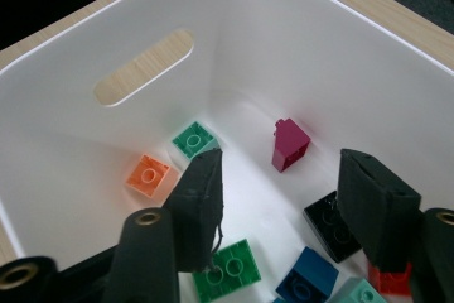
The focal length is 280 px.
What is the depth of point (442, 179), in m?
0.168
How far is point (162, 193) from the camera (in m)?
0.243
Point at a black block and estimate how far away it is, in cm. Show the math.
Location: (331, 224)
Edge pixels: (319, 201), (350, 254)
Span in the image = sqrt((350 - 319)^2 + (254 - 201)^2) = 61 px
Actual span ≈ 4.6 cm
Distance = focal length * actual span / span in the image = 280 * 4.6 / 61 = 21.1 cm
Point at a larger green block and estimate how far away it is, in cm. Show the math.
Location: (230, 268)
Edge pixels: (194, 284), (253, 258)
Span in the image = sqrt((253 - 194)^2 + (284 - 258)^2) = 64 px
Actual span ≈ 4.8 cm
Distance = focal length * actual span / span in the image = 280 * 4.8 / 64 = 21.0 cm
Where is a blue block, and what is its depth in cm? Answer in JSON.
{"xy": [309, 277], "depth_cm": 19.6}
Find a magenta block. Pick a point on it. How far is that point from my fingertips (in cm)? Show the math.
Where the fingertips would meet: pixel (278, 167), depth ≈ 11.2 cm
Magenta block: pixel (290, 145), depth ≈ 23.7 cm
Forward = object depth - fingertip depth = 23.7 - 11.2 = 12.5 cm
Right of the fingertips ≈ 2.0 cm
Down from the fingertips ≈ -1.1 cm
Distance = sqrt(forward^2 + right^2 + down^2) = sqrt(12.5^2 + 2.0^2 + (-1.1)^2) = 12.7 cm
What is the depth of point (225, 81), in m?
0.265
